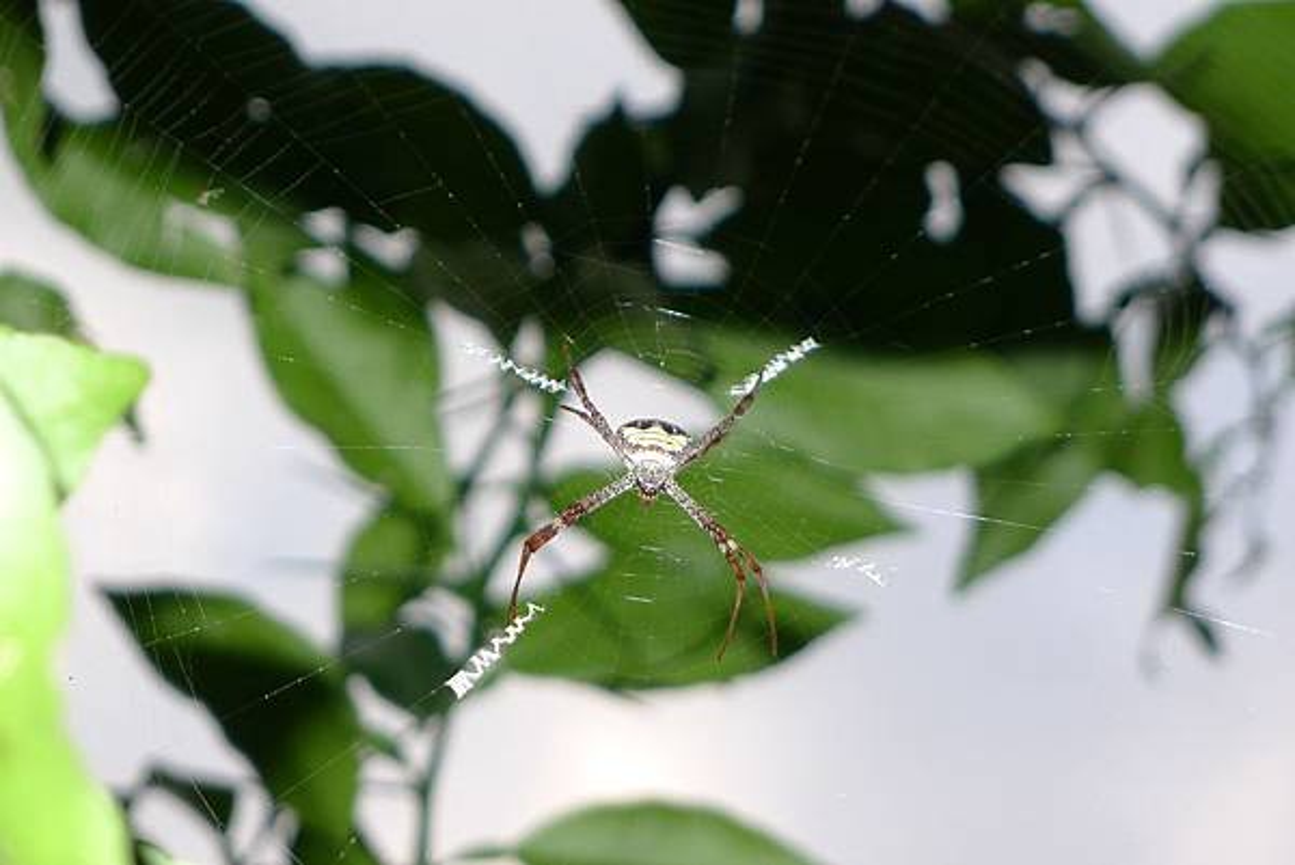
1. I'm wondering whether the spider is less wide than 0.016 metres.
No.
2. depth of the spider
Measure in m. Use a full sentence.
The spider appears at a camera distance of 0.273 metres.
